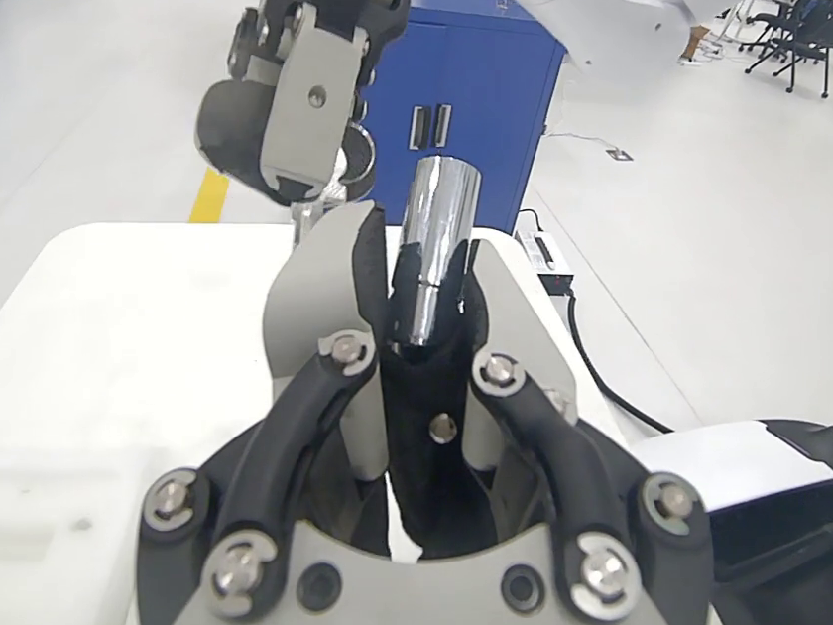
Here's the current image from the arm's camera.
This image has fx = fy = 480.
[request] Please work out how wide the chrome cylinder @ column 439, row 213 is. Answer in inches. Digits only.
[reply] 0.7
[request] The chrome cylinder @ column 439, row 213 — real length? Answer in inches. Digits only.
[reply] 2.0
